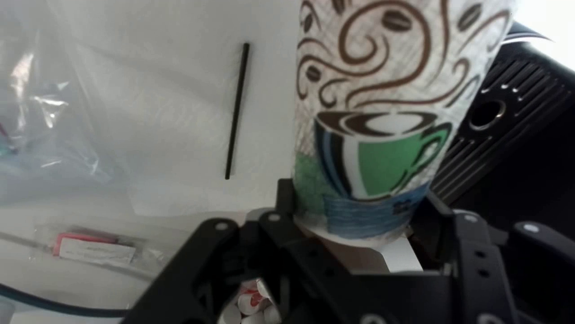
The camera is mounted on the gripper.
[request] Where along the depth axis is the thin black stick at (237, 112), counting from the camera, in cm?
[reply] It's 25.0 centimeters away.
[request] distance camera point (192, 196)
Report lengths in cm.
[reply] I'd estimate 30.3 centimeters.
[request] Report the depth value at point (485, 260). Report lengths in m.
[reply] It's 0.092 meters away.
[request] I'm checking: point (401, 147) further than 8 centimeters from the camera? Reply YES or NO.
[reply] YES
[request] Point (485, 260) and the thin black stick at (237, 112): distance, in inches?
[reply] It comes to 7.7 inches.
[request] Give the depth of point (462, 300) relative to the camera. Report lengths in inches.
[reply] Maybe 2.9 inches.
